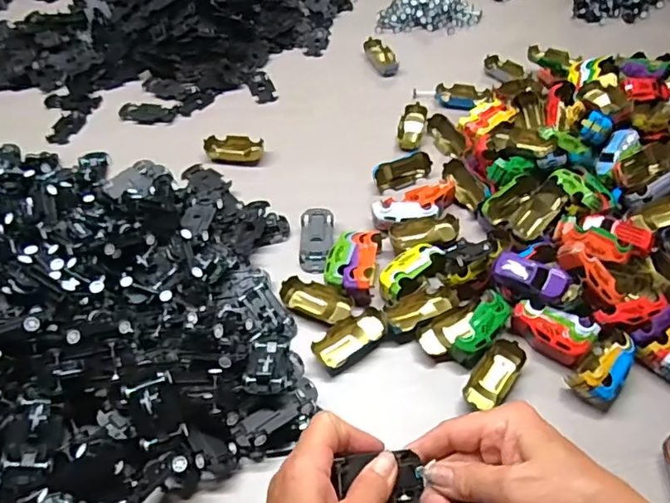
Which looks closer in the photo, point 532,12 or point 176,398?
point 176,398

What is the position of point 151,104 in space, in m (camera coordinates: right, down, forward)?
(-0.218, -0.174, 0.652)

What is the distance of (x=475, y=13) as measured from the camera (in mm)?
774

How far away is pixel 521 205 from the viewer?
0.513 metres

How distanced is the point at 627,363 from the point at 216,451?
312mm

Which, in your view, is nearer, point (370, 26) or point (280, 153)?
point (280, 153)

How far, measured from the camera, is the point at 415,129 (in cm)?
62.1

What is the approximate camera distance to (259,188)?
0.558 m

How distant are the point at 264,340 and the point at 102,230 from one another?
0.166 meters

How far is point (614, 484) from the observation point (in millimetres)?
279

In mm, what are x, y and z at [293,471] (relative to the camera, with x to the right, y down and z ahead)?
(-22, 120, 295)

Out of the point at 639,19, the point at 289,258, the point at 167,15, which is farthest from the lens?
the point at 639,19

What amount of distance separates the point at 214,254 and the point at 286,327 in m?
0.094

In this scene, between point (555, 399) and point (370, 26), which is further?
point (370, 26)

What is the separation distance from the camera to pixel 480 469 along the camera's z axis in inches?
12.10

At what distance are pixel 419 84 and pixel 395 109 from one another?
0.205ft

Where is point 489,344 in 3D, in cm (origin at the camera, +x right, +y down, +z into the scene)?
(12.3, 7.3, 42.1)

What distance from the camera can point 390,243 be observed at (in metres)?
0.498

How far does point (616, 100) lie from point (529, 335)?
0.300m

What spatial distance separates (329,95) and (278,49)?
12.2 cm

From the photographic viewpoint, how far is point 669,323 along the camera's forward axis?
16.42 inches

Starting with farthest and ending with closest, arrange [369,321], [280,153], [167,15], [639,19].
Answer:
[639,19], [167,15], [280,153], [369,321]

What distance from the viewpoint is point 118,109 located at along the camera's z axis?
653 millimetres
